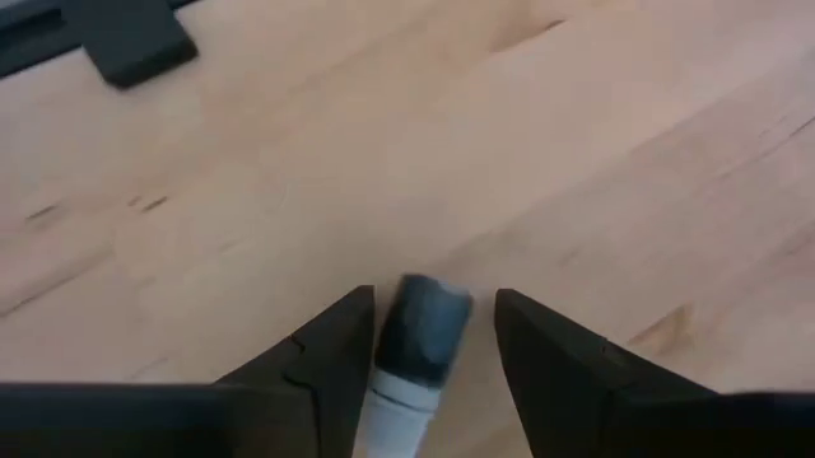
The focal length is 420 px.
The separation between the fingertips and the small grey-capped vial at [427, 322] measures 0.4 in.
